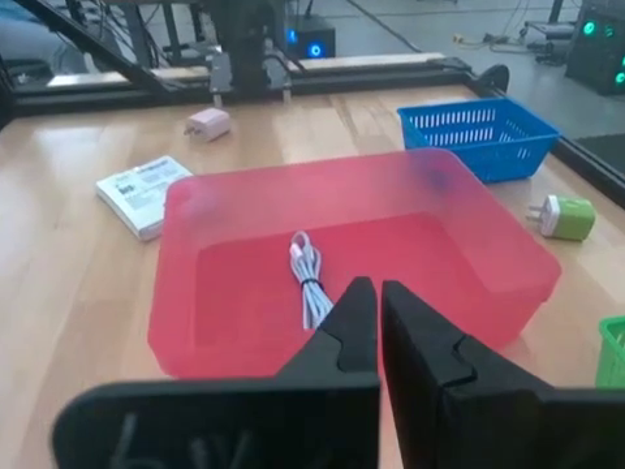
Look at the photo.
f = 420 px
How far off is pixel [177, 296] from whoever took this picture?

30.7 centimetres.

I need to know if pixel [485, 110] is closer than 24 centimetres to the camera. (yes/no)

No.

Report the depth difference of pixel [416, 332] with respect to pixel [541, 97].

-290.2 centimetres.

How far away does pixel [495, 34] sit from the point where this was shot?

364.0 centimetres.

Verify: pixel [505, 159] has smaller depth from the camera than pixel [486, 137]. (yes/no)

Yes.

